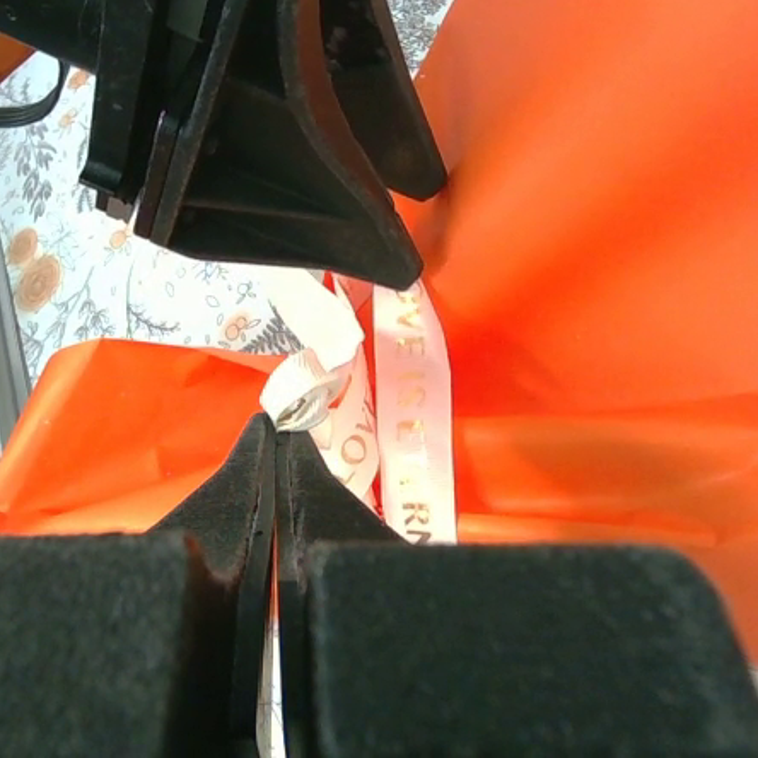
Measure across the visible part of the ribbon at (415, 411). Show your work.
True span ≈ 2.3 cm
Edges: (375, 414), (449, 410)
Span in the image = sqrt((449 - 375)^2 + (414 - 410)^2) = 74 px
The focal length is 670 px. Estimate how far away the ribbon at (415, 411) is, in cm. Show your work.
Depth = focal length * true span / span in the image = 670 * 2.3 / 74 = 20.8 cm
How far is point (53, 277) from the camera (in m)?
0.428
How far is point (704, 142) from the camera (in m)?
0.182
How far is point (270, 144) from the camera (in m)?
0.168
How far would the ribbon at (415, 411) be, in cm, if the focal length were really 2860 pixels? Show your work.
Depth = focal length * true span / span in the image = 2860 * 2.3 / 74 = 88.9 cm
